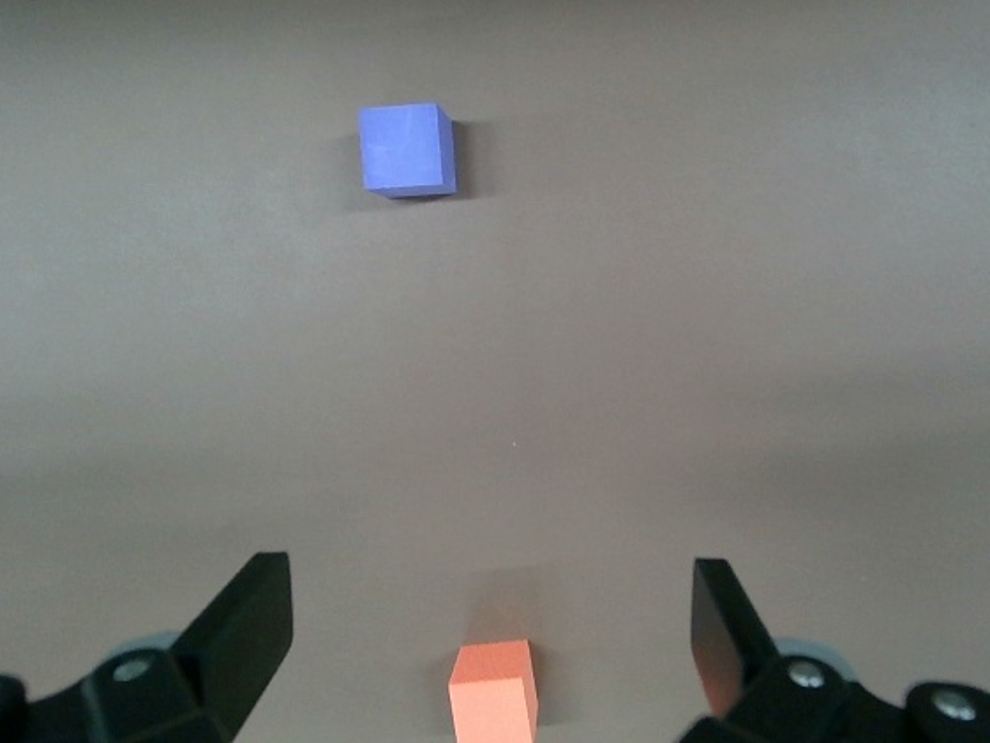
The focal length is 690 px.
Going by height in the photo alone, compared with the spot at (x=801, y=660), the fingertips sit higher.
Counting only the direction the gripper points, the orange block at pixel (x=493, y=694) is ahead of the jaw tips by 0.350 m.
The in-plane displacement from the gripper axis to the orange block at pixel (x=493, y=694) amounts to 0.025 m to the left and 0.281 m down.
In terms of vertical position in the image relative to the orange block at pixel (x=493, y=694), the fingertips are further up.
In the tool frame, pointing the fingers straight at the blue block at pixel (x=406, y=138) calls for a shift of 0.086 m to the left and 0.155 m up.
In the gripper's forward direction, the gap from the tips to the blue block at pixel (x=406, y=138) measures 0.361 m.
